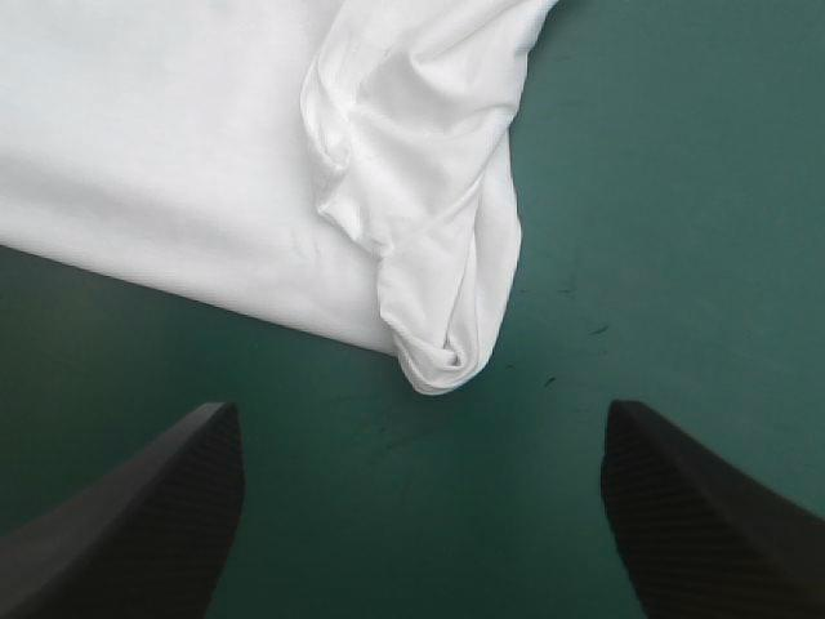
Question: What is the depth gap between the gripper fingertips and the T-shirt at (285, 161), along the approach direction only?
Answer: 19.0 cm

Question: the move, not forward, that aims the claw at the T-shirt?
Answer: left by 6.0 cm, up by 2.0 cm

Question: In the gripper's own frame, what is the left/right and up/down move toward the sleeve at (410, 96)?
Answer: left by 0.2 cm, up by 5.0 cm

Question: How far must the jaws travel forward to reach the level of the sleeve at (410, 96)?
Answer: 18.0 cm

